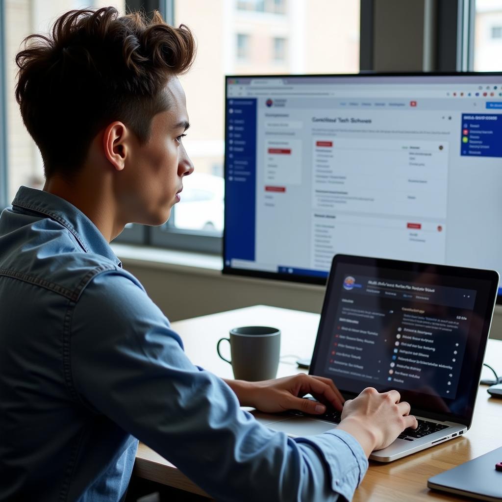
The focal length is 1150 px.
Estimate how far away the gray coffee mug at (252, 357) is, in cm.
183.9
